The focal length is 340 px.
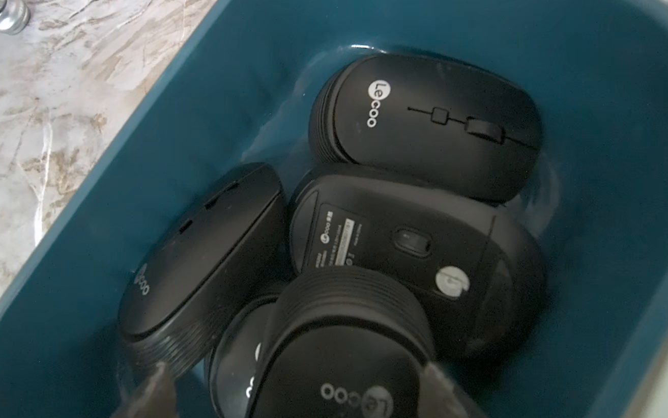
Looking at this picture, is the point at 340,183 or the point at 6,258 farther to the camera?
the point at 6,258

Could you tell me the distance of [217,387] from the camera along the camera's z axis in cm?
13.1

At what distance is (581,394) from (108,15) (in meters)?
0.309

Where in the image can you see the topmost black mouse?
(340, 388)

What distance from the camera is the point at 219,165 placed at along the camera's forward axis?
167mm

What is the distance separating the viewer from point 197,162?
0.505 ft

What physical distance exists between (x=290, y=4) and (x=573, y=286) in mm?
147

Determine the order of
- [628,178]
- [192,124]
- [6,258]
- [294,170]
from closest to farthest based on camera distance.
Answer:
1. [628,178]
2. [192,124]
3. [294,170]
4. [6,258]

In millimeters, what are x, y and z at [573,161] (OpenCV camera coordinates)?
(92, -18, 143)

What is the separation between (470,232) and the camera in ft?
0.391

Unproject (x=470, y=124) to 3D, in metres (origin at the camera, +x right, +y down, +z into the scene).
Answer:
(0.054, -0.032, 0.144)

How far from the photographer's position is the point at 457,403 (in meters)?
0.083

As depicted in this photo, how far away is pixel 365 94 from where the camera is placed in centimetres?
14.6

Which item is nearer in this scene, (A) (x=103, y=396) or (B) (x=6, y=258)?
(A) (x=103, y=396)

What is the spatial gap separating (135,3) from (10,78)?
0.110m

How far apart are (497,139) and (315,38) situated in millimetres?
95

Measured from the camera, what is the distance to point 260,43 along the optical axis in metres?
0.149

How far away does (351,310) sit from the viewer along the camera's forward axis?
0.105 metres
